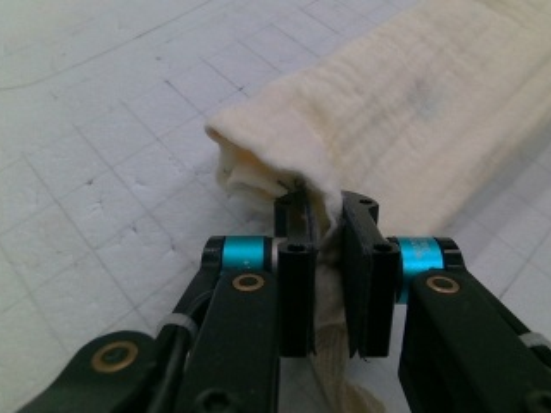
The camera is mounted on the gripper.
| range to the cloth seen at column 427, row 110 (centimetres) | 14 |
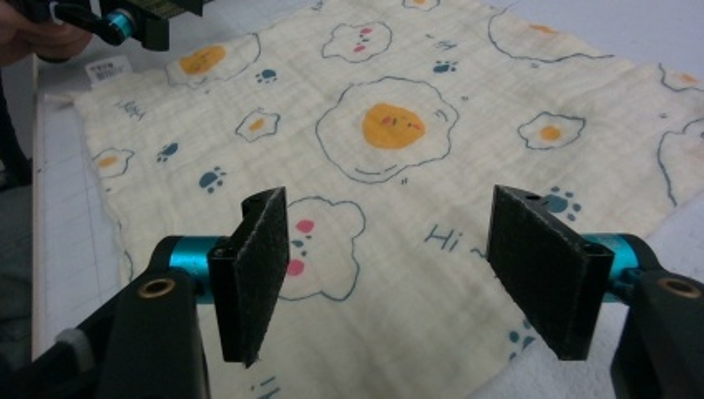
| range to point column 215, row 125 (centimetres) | 23 |
